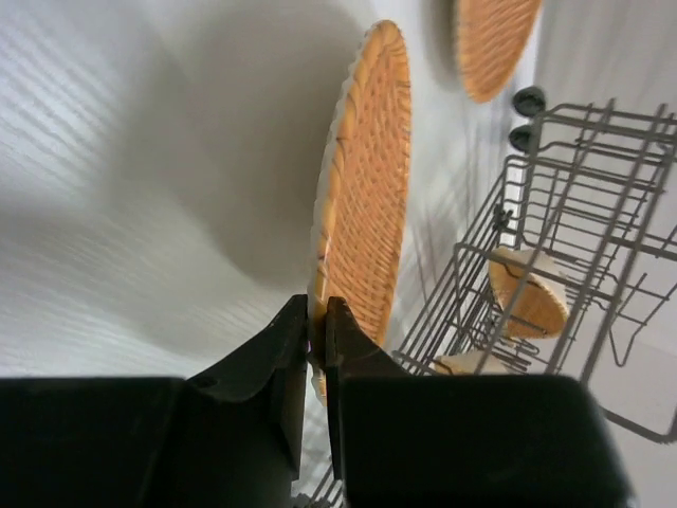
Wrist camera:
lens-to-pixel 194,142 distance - 14.6 centimetres
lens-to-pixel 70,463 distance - 3.0 centimetres
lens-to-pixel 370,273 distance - 21.1 centimetres
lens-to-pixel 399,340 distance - 43.5 centimetres
